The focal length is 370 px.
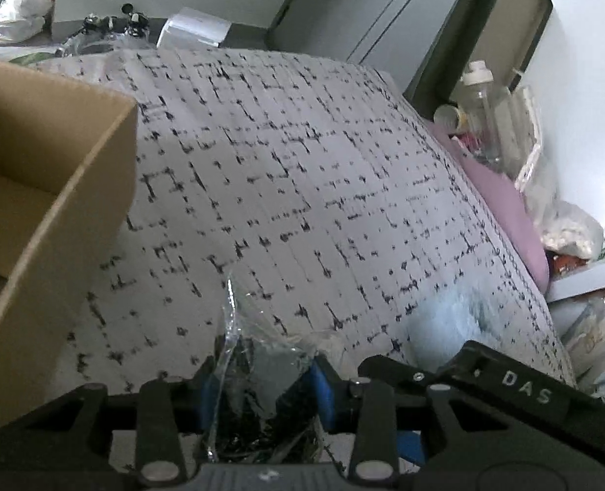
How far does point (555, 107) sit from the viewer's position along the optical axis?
75.0 centimetres

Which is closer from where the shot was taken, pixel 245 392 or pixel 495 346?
pixel 245 392

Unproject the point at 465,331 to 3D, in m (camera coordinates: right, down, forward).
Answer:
(0.120, 0.060, 0.242)

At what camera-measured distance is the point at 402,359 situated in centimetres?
27.6

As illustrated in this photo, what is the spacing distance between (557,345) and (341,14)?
1273 mm

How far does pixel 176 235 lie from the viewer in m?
0.242

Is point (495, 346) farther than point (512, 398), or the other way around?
point (495, 346)

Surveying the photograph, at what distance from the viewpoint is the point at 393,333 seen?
0.288m

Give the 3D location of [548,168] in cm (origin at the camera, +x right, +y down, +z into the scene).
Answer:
(55.8, -18.4, 67.2)

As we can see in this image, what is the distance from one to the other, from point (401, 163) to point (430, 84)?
13.14 inches

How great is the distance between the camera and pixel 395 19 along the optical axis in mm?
1030

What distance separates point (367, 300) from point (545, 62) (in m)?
0.933

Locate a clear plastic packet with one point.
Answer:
(262, 386)

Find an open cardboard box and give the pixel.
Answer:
(41, 225)

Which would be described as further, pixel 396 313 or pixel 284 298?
pixel 396 313

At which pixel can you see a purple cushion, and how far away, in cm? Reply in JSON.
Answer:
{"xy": [512, 210], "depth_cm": 55.4}

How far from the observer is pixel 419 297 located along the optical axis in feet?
1.062

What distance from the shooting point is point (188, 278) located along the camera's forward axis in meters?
0.229

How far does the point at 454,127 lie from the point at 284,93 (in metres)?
0.440

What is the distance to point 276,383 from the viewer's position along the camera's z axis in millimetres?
121

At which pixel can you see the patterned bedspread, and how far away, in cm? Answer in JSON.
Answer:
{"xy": [296, 171], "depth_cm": 33.6}
